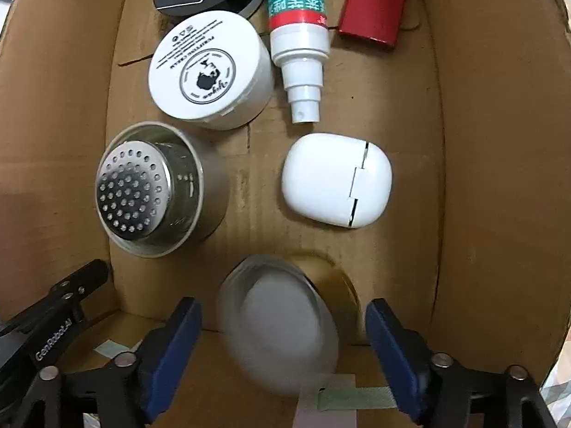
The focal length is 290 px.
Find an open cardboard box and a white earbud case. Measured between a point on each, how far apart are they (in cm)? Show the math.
Open cardboard box: pixel (492, 173), depth: about 9.2 cm
White earbud case: pixel (336, 180), depth: about 13.6 cm
Offset in the image plane: about 6.0 cm
Depth offset = 13.6 - 9.2 = 4.4 cm
Total distance = sqrt(offset in the image plane^2 + depth offset^2) = sqrt(6.0^2 + 4.4^2) = 7.4 cm
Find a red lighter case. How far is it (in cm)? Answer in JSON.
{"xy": [373, 3], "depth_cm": 12.4}
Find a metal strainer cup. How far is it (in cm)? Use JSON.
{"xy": [156, 196], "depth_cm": 12.0}
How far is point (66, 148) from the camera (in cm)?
15.4
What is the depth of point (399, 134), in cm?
15.0
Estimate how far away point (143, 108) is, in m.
0.18
